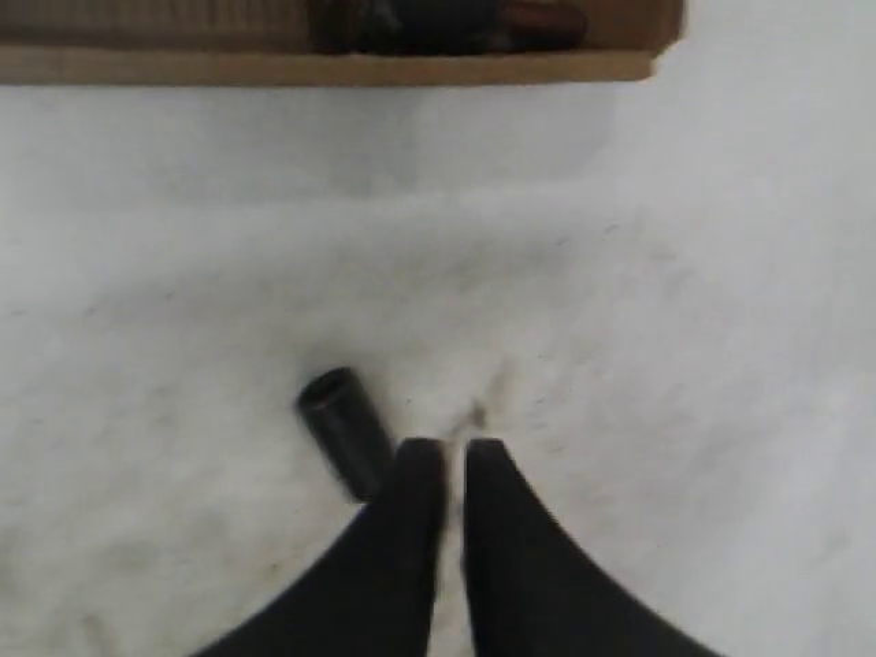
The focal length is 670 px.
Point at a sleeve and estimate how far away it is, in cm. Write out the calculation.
Pixel: (344, 431)
Opposite edges: (322, 451), (379, 419)
Apparent size = √((379 − 322)² + (451 − 419)²) = 65 px
True size ≈ 1.8 cm
Depth = focal length × true size / apparent size = 670 × 1.8 / 65 = 18.6 cm
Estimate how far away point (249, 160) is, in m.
0.18
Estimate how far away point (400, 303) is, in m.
0.20
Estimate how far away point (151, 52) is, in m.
0.16
